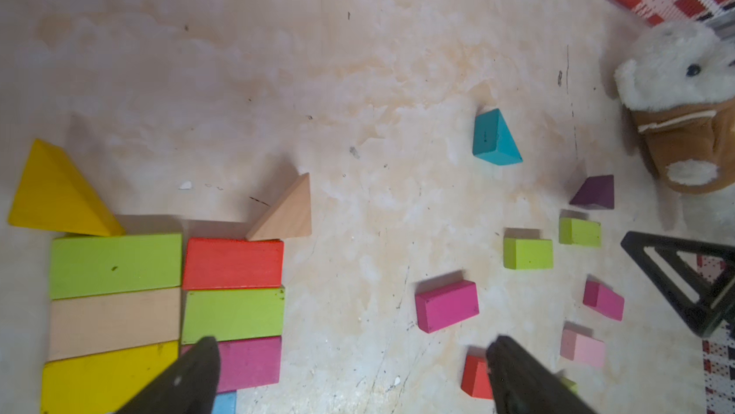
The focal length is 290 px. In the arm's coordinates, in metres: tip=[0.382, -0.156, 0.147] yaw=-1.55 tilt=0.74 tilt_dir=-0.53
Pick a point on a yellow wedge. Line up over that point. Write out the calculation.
Yellow wedge: pixel (52, 196)
Where the gripper would land: (279, 289)
Gap right in the picture ≈ -0.116 m
Gap up in the picture ≈ 0.053 m
Picture right, in the arm's axes = (cos(yaw), sin(yaw)) = (cos(-1.55), sin(-1.55)) = (0.021, -1.000)
Picture up, in the arm's axes = (-sin(yaw), cos(yaw)) = (1.000, 0.021)
Move = gap right × picture right + gap up × picture up = -0.116 × (0.021, -1.000) + 0.053 × (1.000, 0.021) = (0.051, 0.117) m
Target = tip + move = (0.382, -0.156) + (0.051, 0.117) = (0.433, -0.039) m
Distance to move = √(0.051² + 0.117²) = 0.128 m
Lined up before the move (within 0.02 m)? 0.128 ≥ 0.02, so no
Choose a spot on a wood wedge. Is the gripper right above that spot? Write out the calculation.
Wood wedge: pixel (287, 213)
Where the gripper would land: (279, 289)
Gap right in the picture ≈ 0.001 m
Gap up in the picture ≈ 0.048 m
Picture right, in the arm's axes = (cos(yaw), sin(yaw)) = (cos(-1.55), sin(-1.55)) = (0.021, -1.000)
Picture up, in the arm's axes = (-sin(yaw), cos(yaw)) = (1.000, 0.021)
Move = gap right × picture right + gap up × picture up = 0.001 × (0.021, -1.000) + 0.048 × (1.000, 0.021) = (0.048, 0.000) m
Target = tip + move = (0.382, -0.156) + (0.048, 0.000) = (0.430, -0.156) m
Distance to move = √(0.048² + 0.000²) = 0.048 m
Lined up (within 0.02 m)? 0.048 ≥ 0.02, so no
